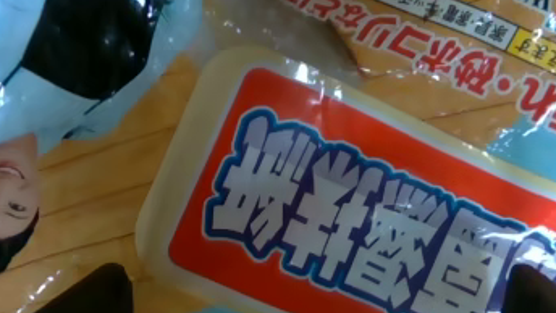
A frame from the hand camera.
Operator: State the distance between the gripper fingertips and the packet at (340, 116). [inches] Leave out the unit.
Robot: 1.3
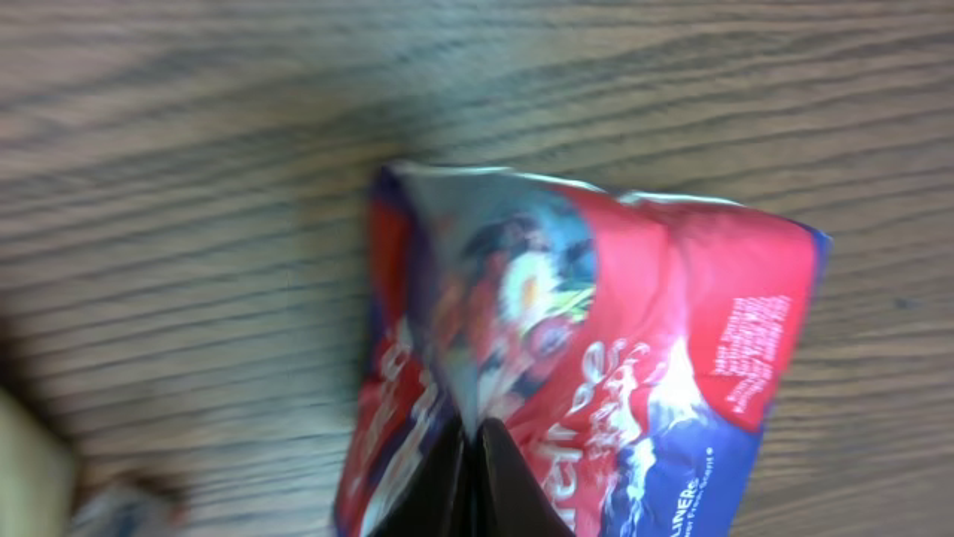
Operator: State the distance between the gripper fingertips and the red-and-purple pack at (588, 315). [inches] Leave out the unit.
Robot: 1.7
